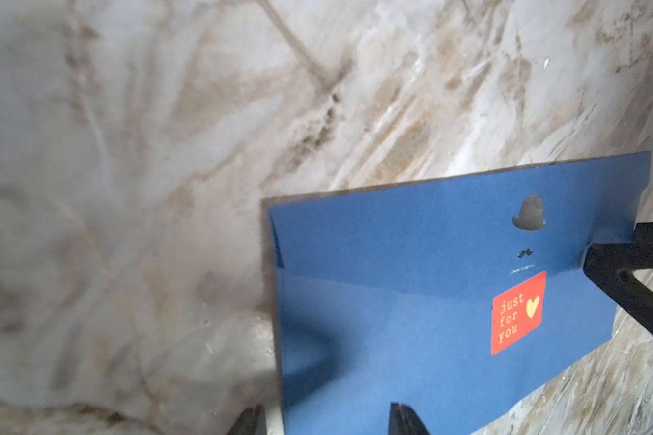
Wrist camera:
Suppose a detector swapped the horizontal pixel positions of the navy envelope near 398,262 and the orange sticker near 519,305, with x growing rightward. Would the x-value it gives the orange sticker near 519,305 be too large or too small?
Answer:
Too small
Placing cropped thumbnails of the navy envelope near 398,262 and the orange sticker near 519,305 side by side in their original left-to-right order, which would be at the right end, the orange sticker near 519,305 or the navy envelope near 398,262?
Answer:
The orange sticker
